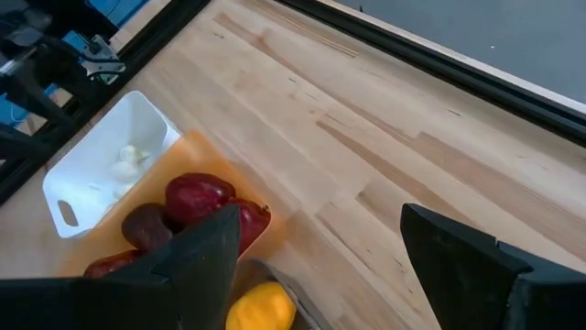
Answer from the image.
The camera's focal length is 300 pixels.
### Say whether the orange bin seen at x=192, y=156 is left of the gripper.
yes

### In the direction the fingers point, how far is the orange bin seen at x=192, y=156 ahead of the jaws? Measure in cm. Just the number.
28.8

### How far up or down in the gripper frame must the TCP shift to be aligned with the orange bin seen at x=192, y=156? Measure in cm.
down by 7.4

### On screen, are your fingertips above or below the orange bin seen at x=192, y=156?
below

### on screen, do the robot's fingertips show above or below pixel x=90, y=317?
above

